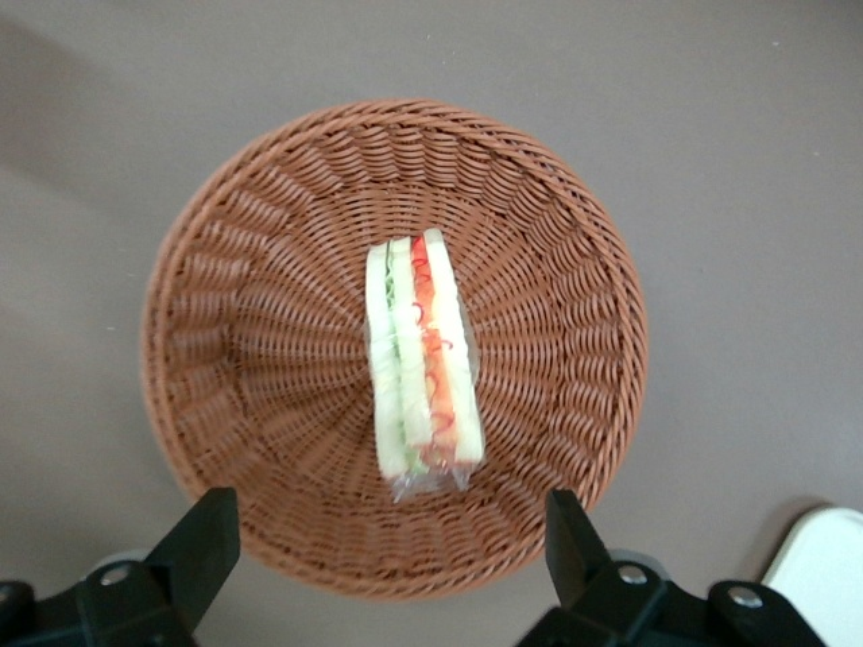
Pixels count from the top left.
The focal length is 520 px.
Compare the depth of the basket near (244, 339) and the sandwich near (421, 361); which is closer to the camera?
the sandwich

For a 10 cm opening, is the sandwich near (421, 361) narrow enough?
Yes.

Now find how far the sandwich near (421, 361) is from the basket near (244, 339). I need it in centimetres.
The distance is about 14.7 cm.

